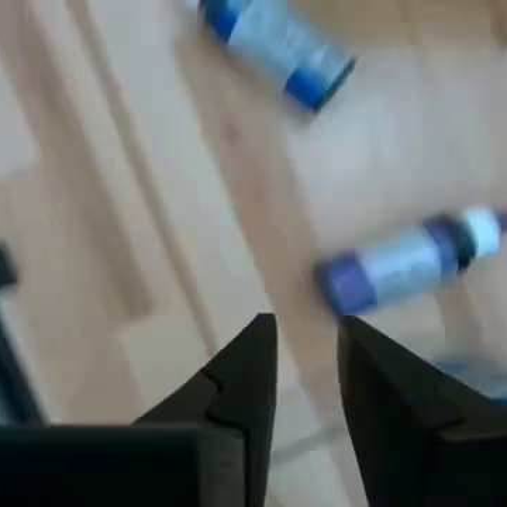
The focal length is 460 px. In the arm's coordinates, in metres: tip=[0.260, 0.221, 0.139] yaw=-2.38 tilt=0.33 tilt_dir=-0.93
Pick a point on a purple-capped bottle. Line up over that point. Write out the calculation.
Purple-capped bottle: pixel (413, 259)
Going straight down, the gripper lands at: (273, 277)
Gap right in the picture ≈ 0.069 m
Gap up in the picture ≈ 0.012 m
Picture right, in the arm's axes = (cos(yaw), sin(yaw)) = (cos(-2.38), sin(-2.38)) = (-0.724, -0.690)
Picture up, in the arm's axes = (-sin(yaw), cos(yaw)) = (0.690, -0.724)
Move = gap right * picture right + gap up * picture up = 0.069 * (-0.724, -0.690) + 0.012 * (0.690, -0.724) = (-0.042, -0.056) m
Goal = tip + move = (0.260, 0.221) + (-0.042, -0.056) = (0.218, 0.165) m
Length of the move = sqrt((-0.042)^2 + (-0.056)^2) = 0.070 m
Lined up to begin with (within 0.02 m)? 0.070 >= 0.02, so no
